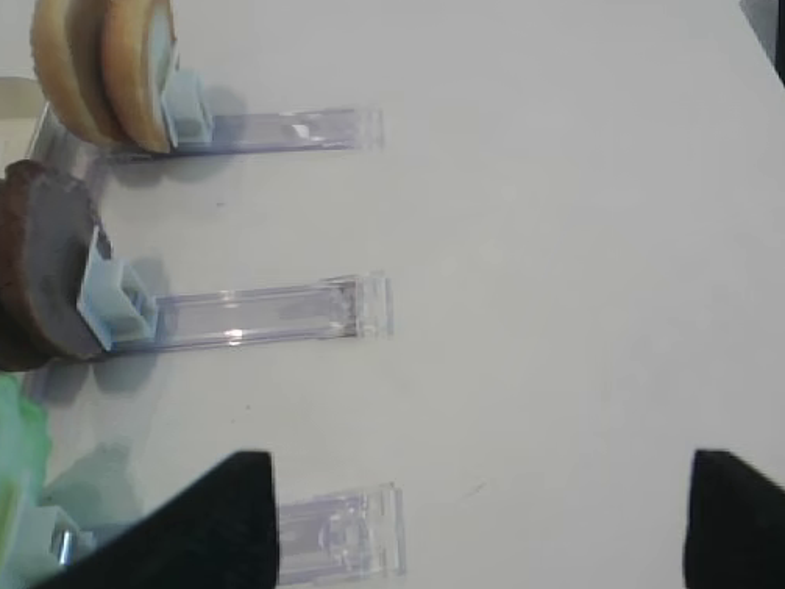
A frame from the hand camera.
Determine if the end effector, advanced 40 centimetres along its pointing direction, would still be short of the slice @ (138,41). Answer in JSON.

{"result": false}

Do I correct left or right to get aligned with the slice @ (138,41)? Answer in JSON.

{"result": "left"}

